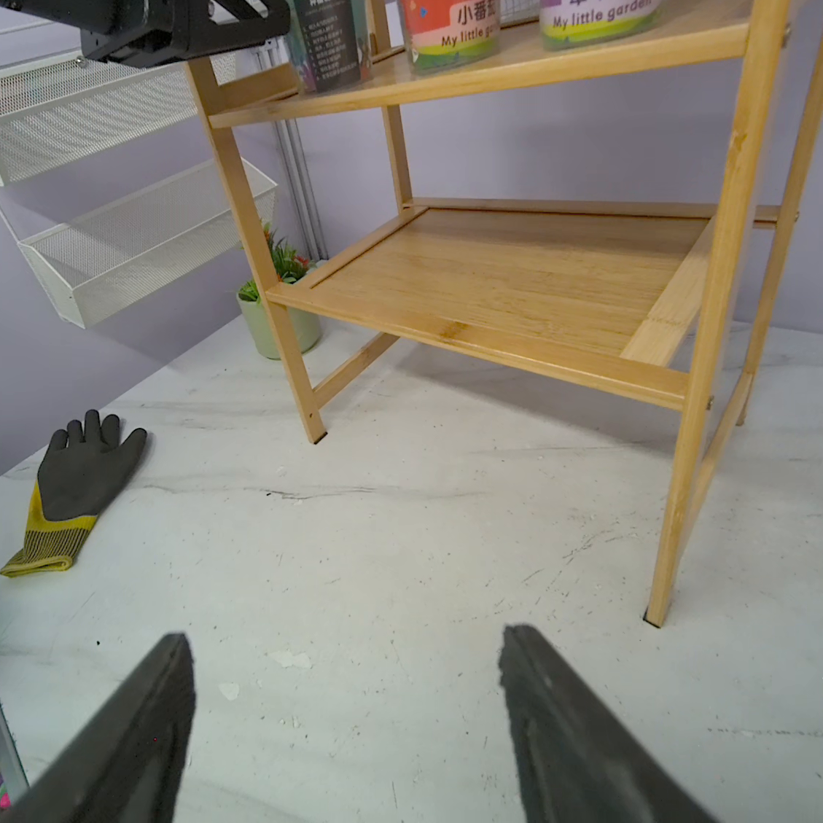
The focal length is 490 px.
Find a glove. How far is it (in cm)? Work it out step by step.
Pixel: (87, 466)
Endpoints: (34, 571), (112, 414)
Size in the image = sqrt((112 - 34)^2 + (571 - 414)^2) = 175 px
Actual size: about 21.3 cm
Distance = focal length * actual size / size in the image = 490 * 21.3 / 175 = 59.6 cm
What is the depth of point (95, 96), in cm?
54.6
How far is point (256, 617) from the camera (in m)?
0.398
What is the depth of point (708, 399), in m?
0.225
